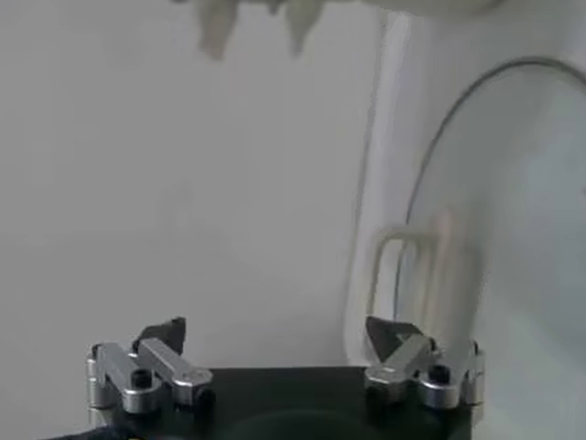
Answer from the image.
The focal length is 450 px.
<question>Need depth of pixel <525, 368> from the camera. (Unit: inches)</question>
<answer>9.1 inches</answer>
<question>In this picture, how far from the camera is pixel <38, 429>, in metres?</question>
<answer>0.711 metres</answer>
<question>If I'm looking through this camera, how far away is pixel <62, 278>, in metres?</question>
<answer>0.663 metres</answer>
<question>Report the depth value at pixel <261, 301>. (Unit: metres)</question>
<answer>0.684 metres</answer>
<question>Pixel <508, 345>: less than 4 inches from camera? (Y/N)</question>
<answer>N</answer>
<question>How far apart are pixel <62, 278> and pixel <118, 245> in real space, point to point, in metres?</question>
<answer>0.106 metres</answer>
